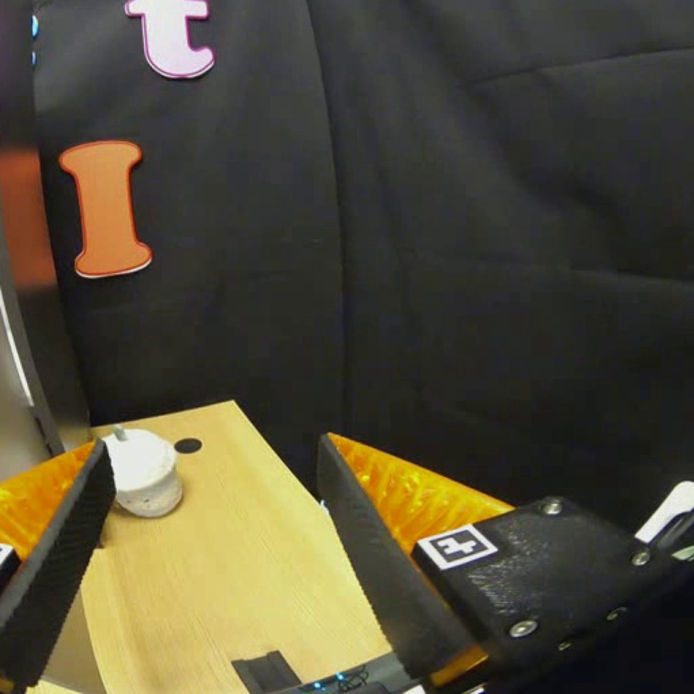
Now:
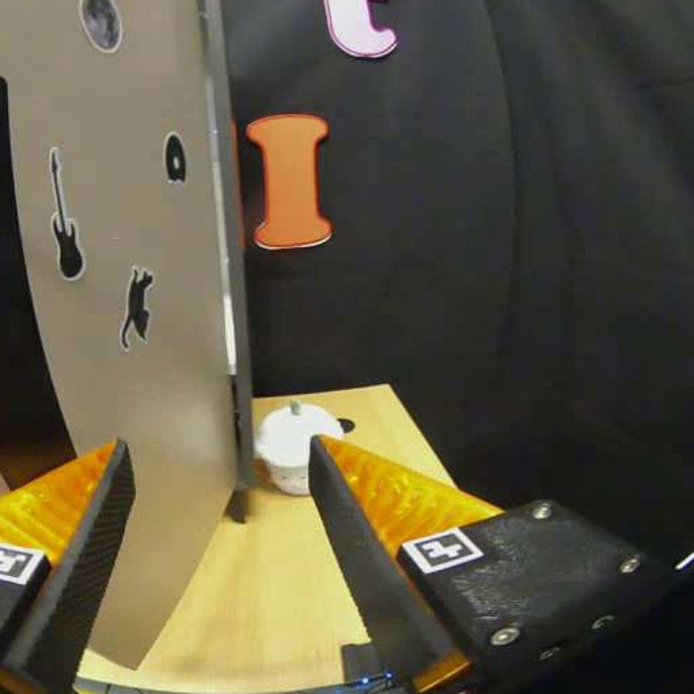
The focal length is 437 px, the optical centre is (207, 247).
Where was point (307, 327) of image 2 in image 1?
[136, 351]
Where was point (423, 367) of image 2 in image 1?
[265, 380]
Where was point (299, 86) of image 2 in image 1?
[113, 111]
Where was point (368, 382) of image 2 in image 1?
[211, 400]
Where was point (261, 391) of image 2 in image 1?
[95, 419]
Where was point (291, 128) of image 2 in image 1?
[104, 154]
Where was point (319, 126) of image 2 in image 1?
[133, 151]
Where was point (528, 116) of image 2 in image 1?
[352, 124]
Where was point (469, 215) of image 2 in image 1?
[292, 227]
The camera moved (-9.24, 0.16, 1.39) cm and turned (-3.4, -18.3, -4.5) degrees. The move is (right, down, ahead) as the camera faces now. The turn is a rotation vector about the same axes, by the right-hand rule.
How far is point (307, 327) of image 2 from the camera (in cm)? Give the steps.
Same point in image 1: (136, 351)
Lens distortion: too large to triangulate
Depth ≈ 98.8 cm
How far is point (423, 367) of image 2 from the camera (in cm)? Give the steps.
Same point in image 1: (265, 380)
Lens distortion: too large to triangulate
Depth ≈ 98.0 cm
